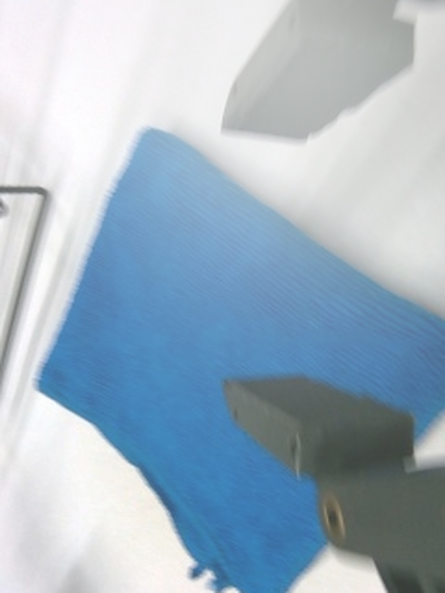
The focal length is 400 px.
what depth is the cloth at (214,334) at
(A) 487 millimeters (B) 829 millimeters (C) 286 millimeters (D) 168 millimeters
D
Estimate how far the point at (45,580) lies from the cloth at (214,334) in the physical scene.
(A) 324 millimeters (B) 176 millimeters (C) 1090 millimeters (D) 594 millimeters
A
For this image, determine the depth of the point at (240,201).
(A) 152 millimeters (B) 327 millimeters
A
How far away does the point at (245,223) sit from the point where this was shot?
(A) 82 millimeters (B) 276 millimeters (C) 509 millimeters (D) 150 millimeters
D
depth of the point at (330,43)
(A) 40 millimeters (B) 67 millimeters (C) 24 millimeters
B
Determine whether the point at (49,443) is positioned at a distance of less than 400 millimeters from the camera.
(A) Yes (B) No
A
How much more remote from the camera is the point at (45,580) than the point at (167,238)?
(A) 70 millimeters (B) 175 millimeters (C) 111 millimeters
B
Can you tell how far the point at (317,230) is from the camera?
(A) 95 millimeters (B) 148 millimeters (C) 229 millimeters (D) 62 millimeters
B
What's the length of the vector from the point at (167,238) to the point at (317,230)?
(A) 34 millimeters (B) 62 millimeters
B
